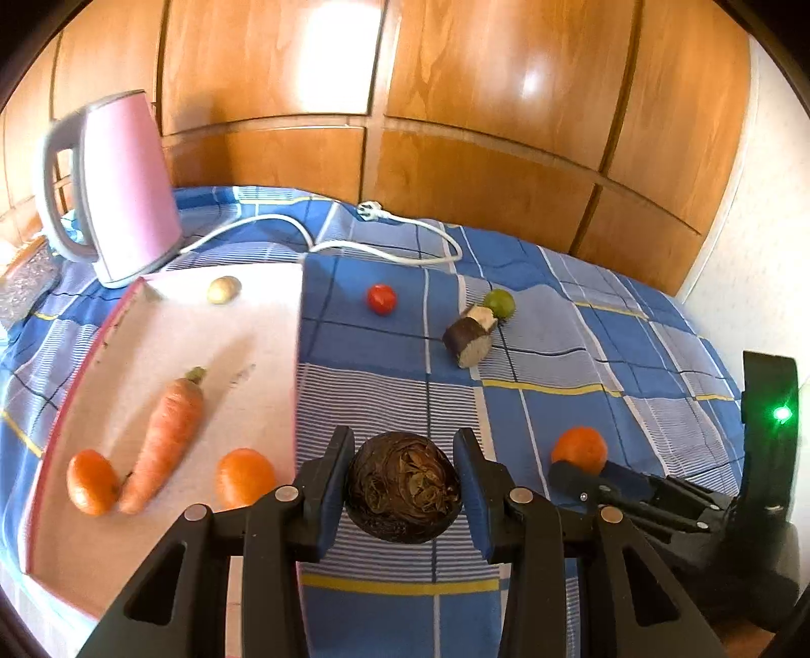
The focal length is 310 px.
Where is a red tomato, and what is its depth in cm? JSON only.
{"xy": [381, 298], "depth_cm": 28.0}
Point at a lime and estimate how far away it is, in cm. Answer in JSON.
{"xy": [499, 302], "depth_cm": 29.7}
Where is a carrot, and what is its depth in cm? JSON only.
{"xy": [165, 440], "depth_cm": 13.8}
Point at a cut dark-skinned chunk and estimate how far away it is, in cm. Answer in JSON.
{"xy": [469, 341], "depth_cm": 24.1}
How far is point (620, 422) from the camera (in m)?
0.231
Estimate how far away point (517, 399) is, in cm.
24.0
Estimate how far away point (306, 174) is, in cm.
41.0
